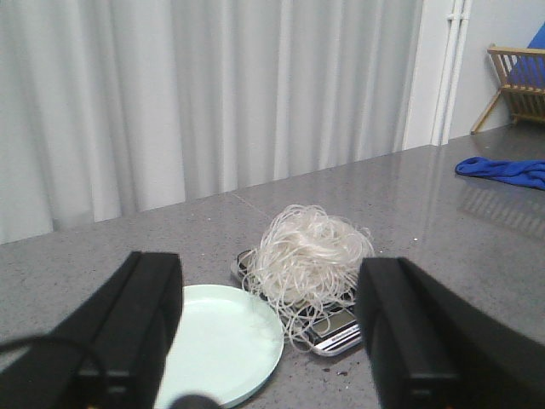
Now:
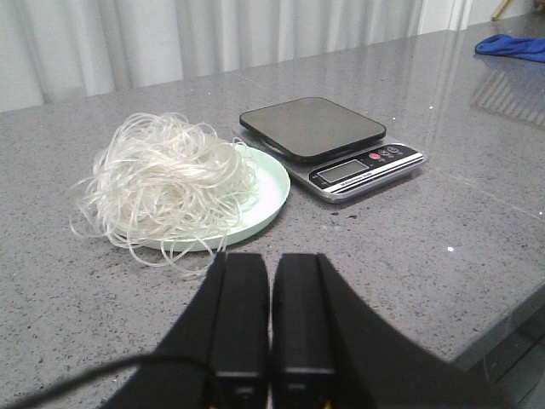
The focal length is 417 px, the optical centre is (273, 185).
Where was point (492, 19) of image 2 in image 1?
[471, 132]
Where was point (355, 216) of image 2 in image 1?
[346, 373]
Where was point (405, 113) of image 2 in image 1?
[392, 245]
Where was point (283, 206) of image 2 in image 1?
[278, 362]
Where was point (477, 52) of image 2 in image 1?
[457, 173]
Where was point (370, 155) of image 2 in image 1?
hidden
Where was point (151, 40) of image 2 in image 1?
[158, 169]
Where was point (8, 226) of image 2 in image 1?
hidden
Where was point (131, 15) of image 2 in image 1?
[141, 149]
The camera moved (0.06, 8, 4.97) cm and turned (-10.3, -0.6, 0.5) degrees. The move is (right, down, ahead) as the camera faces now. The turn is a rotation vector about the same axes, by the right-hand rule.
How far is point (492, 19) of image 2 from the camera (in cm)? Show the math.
Same point in image 1: (471, 132)
Lens distortion: small
Corrected for the turn = (471, 132) rotated by (10.3, 0.6, -0.5) degrees = (484, 51)
Shift in y = 51 - 19 = 32 px
Pixels from centre = 51 - 185 = -134 px
Depth = (focal length * move down - pixels from centre * move ahead) / shift = (417 * 8 - (-134) * 4.97) / 32 = (3336 - (-665.98)) / 32 = 4001.98 / 32 = 125.1 cm
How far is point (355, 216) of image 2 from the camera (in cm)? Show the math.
Same point in image 1: (346, 373)
Lens distortion: small
Corrected for the turn = (346, 373) rotated by (10.3, 0.6, -0.5) degrees = (347, 288)
Shift in y = 288 - 216 = 72 px
Pixels from centre = 288 - 185 = 103 px
Depth = (focal length * move down - pixels from centre * move ahead) / shift = (417 * 8 - 103 * 4.97) / 72 = (3336 - 511.91) / 72 = 2824.09 / 72 = 39.2 cm
